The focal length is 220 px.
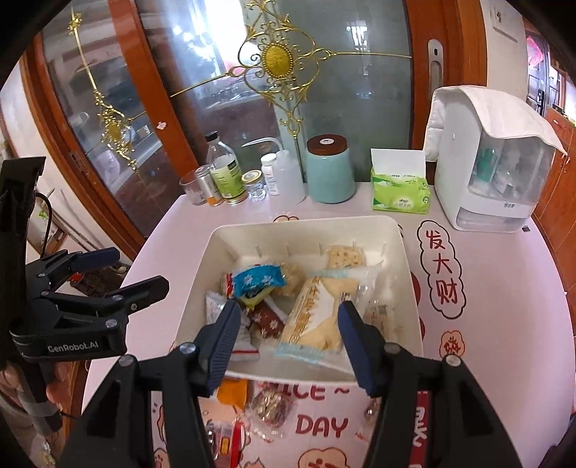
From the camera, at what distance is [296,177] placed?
18.76 inches

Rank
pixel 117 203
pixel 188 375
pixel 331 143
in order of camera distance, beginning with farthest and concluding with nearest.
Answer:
pixel 117 203 → pixel 331 143 → pixel 188 375

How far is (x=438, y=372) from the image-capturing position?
0.061 m

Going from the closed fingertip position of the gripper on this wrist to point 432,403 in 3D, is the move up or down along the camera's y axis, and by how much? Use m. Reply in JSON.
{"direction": "down", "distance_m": 0.021}

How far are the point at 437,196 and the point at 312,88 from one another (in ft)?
1.243

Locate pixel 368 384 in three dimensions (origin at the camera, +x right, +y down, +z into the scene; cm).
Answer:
(2.9, 5.0, 6.6)

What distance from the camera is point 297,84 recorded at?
0.390m

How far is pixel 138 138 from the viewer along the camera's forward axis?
1.856ft

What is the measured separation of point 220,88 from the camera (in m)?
0.412

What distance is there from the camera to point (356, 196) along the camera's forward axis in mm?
496

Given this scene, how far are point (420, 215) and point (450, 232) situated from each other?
81mm

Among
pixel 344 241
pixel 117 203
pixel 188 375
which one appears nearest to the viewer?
pixel 188 375

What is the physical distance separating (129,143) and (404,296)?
0.920m

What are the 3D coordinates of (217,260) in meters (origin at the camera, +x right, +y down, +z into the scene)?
(-0.127, 0.023, 0.382)

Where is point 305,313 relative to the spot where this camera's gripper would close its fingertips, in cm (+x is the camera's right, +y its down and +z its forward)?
(2.2, 5.2, 16.0)

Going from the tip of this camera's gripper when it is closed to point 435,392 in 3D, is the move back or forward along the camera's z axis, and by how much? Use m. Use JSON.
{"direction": "back", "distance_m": 0.074}

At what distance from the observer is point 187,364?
0.064 meters

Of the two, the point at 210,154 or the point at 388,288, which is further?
the point at 210,154

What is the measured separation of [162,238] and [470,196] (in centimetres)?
73.4

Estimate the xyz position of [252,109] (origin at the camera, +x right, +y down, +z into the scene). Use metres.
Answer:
(-0.087, -0.335, 0.452)

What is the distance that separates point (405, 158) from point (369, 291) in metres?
0.317

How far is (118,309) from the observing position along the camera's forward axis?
0.098m

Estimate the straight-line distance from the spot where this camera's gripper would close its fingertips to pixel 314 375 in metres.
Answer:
0.210

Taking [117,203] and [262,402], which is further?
[117,203]

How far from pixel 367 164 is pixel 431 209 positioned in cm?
20.7

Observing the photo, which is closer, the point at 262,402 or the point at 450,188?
the point at 262,402

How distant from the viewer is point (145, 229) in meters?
0.996
